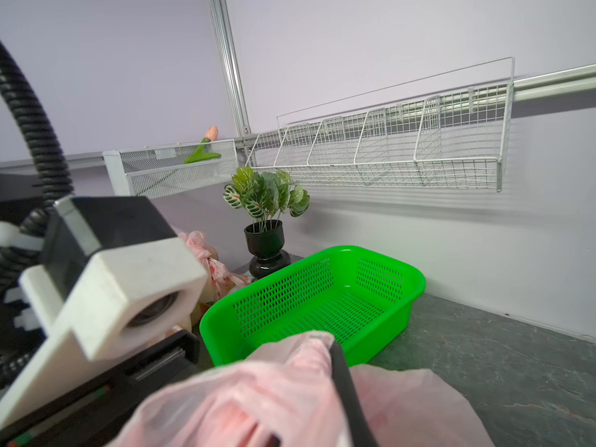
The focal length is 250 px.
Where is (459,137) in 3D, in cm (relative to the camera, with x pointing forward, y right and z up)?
(44.0, 30.3, 15.0)

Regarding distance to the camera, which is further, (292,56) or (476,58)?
(292,56)

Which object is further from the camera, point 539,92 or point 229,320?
point 229,320

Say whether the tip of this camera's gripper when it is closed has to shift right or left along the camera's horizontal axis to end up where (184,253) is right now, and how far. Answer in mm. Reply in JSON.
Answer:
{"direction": "left", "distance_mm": 42}

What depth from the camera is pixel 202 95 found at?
0.774m

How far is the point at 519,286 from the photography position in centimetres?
43.3

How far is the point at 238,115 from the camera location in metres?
0.843

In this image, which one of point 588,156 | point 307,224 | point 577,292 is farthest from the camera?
point 307,224

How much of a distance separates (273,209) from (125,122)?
423 millimetres

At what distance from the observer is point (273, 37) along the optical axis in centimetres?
67.6

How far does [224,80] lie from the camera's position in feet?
2.669

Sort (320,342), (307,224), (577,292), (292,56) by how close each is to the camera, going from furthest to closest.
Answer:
1. (307,224)
2. (292,56)
3. (577,292)
4. (320,342)

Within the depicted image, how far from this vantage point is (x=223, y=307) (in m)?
0.484

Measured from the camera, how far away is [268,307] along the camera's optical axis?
0.536 m

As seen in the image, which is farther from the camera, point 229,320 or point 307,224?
point 307,224

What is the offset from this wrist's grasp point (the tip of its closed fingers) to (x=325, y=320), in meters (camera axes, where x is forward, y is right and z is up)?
(0.435, 0.050, -0.142)

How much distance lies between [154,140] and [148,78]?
14.6 cm

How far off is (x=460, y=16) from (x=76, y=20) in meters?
0.774

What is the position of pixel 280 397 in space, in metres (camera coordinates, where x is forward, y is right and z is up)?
(0.070, -0.004, -0.044)

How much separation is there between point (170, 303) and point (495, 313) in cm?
61.0

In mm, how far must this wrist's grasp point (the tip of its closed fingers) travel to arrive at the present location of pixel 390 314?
323

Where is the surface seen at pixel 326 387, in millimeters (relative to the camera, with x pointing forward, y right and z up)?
(72, 8, -44)

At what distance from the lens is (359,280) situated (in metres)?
0.596

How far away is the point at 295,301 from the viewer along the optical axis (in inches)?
22.33

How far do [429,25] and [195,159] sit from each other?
60.6 cm

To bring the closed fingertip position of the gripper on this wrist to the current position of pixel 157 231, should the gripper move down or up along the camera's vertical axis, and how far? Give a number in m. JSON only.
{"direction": "up", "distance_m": 0.046}

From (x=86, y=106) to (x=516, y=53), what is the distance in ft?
2.777
